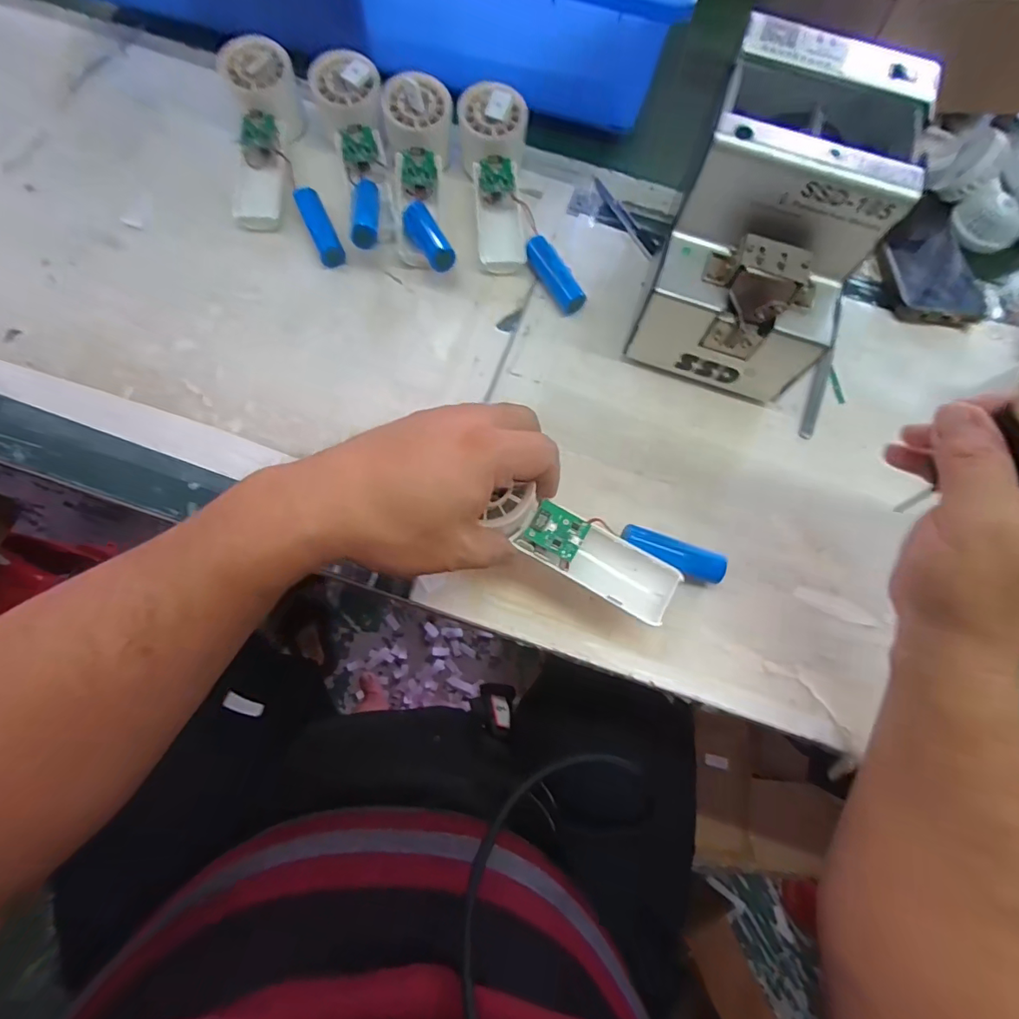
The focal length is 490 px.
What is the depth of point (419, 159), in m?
0.386
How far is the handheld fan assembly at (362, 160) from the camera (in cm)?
42.0
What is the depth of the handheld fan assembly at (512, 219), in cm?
41.6
